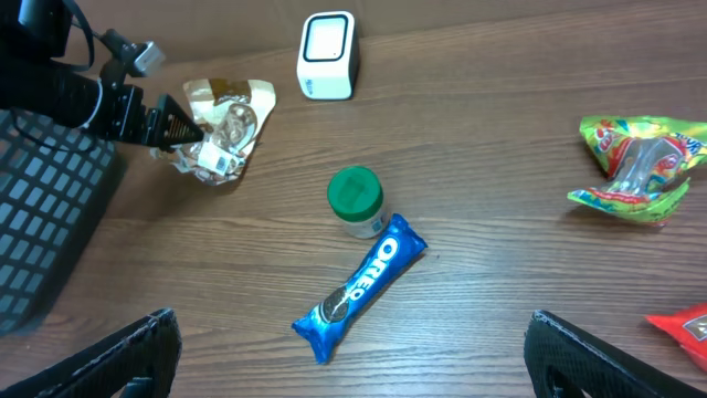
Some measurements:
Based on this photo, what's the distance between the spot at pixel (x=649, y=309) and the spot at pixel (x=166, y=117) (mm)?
Roughly 589 mm in a straight line.

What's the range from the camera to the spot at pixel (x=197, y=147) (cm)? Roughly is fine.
The depth is 58 cm.

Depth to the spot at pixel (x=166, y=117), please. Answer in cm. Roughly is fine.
That's 44 cm.

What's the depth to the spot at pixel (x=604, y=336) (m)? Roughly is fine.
0.37 m or so.

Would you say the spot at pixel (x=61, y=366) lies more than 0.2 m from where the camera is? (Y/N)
N

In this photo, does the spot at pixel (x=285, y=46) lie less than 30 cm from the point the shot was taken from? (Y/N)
N

